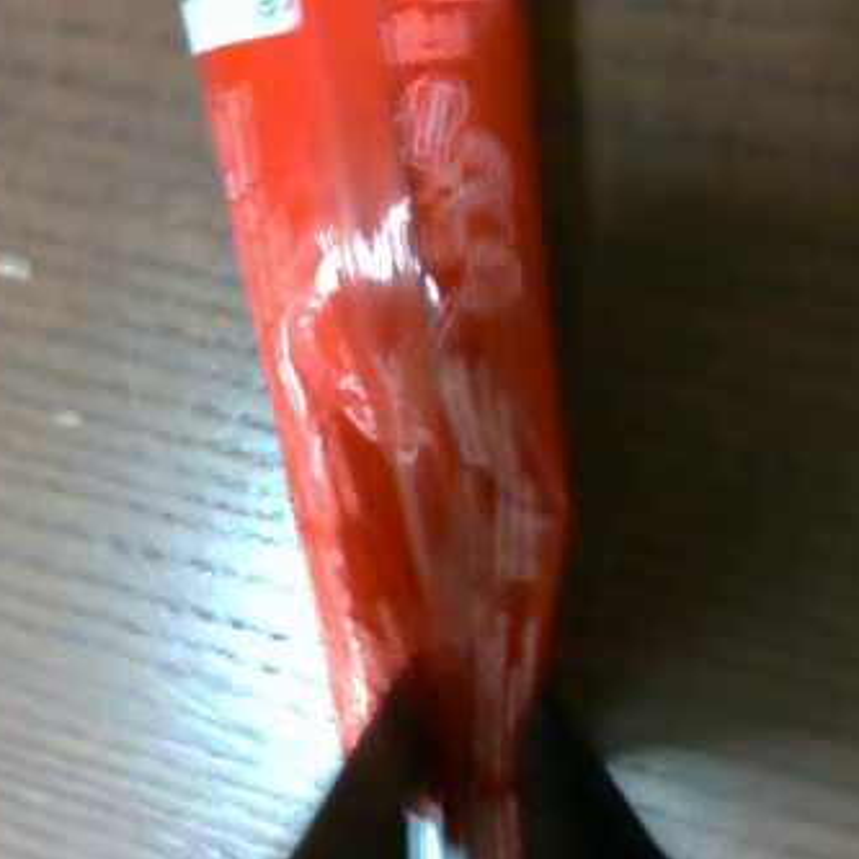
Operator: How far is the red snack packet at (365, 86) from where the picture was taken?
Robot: 7.4 cm.
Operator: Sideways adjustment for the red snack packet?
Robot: Left by 0.8 cm.
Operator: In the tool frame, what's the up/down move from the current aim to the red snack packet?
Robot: Up by 7.0 cm.
